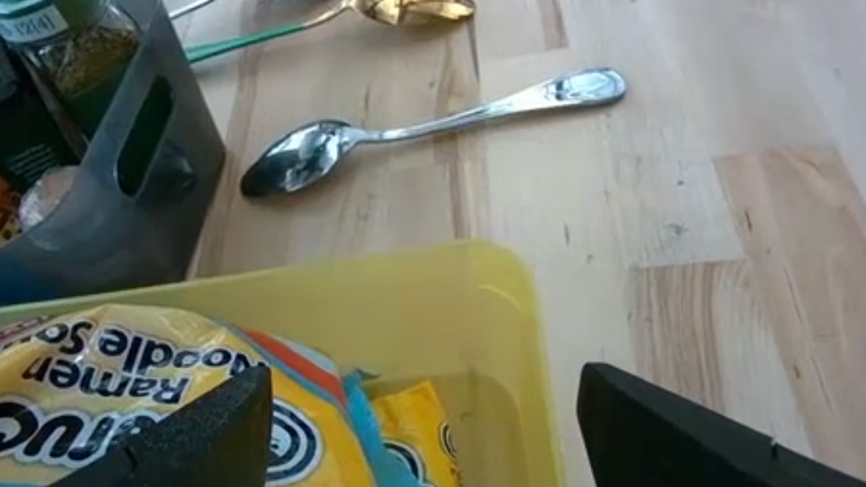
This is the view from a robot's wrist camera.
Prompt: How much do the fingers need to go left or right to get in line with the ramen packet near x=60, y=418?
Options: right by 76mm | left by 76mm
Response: left by 76mm

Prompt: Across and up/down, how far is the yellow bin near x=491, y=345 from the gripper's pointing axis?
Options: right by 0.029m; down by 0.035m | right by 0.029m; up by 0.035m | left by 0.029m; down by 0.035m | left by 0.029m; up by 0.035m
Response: right by 0.029m; down by 0.035m

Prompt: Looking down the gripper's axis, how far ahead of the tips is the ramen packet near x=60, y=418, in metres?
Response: 0.017m

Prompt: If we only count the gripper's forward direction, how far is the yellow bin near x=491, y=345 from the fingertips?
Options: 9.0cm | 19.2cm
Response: 9.0cm

